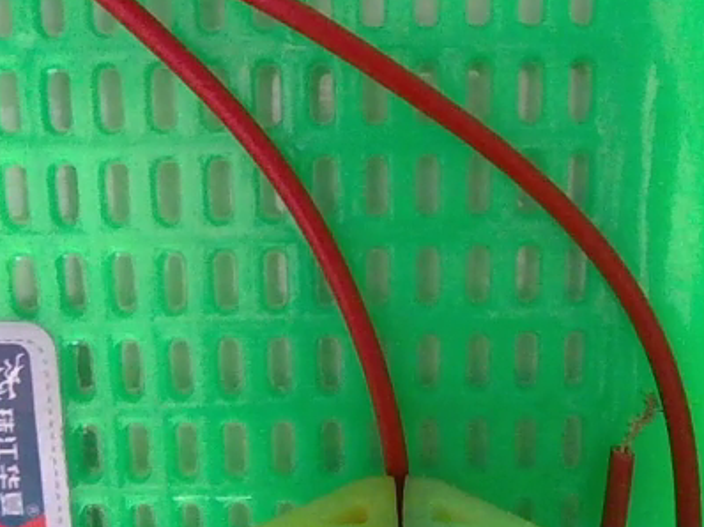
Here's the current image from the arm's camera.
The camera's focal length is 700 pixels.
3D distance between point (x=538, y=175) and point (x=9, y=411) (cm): 7.6
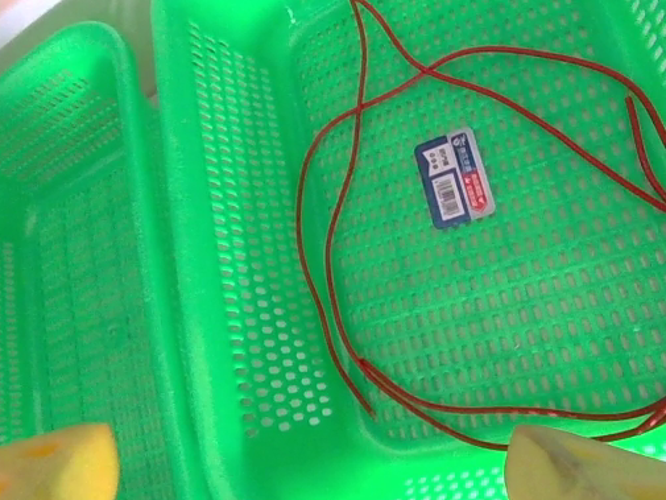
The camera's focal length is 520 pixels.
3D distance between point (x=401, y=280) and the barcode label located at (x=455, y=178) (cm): 6.5
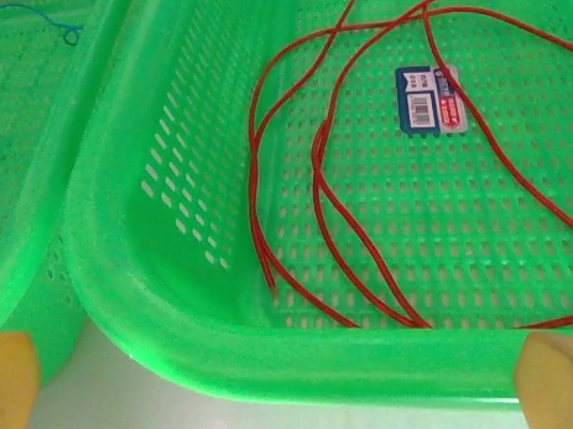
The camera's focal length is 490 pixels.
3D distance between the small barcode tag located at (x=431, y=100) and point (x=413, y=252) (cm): 9.8
